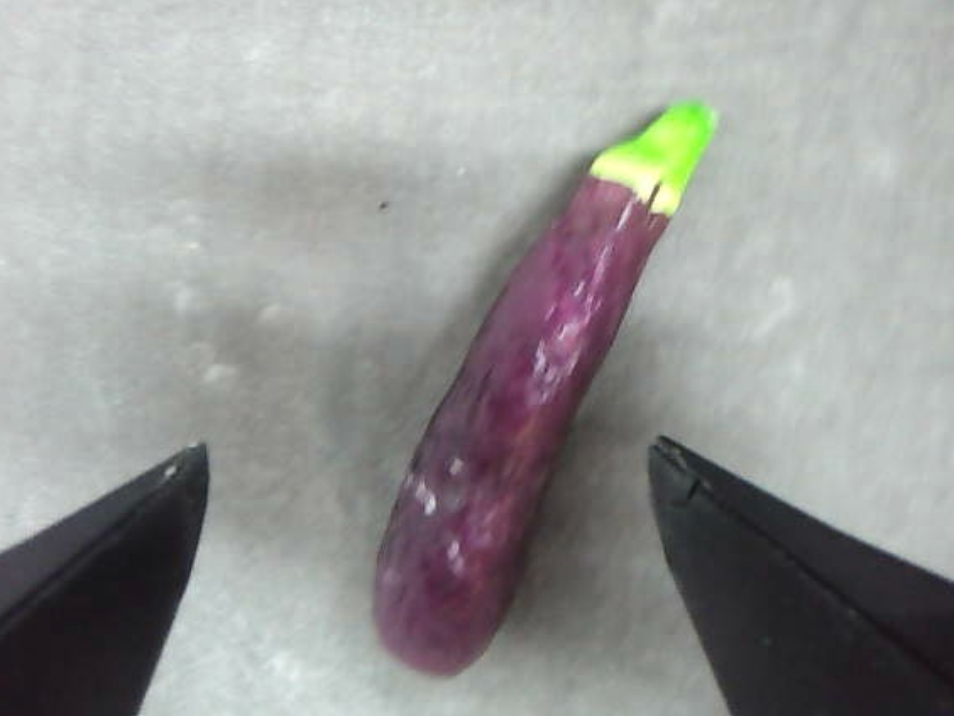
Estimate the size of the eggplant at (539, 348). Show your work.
True span ≈ 15.7 cm
Opposite edges: (404, 662), (630, 139)
Span in the image = √((630 − 404)² + (662 − 139)²) = 570 px
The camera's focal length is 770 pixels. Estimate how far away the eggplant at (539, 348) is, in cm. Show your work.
Distance from the camera = focal length × true span / span in the image = 770 × 15.7 / 570 = 21.2 cm
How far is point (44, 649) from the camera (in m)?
0.086
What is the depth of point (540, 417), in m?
0.201
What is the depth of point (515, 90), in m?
0.238
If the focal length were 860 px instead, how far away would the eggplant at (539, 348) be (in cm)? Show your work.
Distance from the camera = focal length × true span / span in the image = 860 × 15.7 / 570 = 23.7 cm
